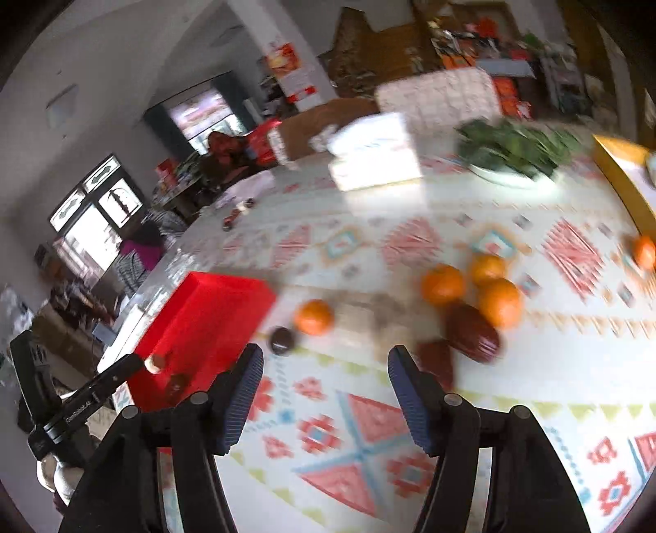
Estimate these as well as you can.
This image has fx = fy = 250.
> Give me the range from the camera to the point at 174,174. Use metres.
3.399 meters
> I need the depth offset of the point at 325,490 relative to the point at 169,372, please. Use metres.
-0.167 meters
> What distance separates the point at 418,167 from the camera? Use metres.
0.332 meters
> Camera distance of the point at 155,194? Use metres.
3.885 meters
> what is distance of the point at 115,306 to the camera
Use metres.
3.326 meters
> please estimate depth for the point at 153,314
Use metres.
0.481 meters
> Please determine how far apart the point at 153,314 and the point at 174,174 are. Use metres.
4.075 meters
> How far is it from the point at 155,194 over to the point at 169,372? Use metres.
5.070 meters
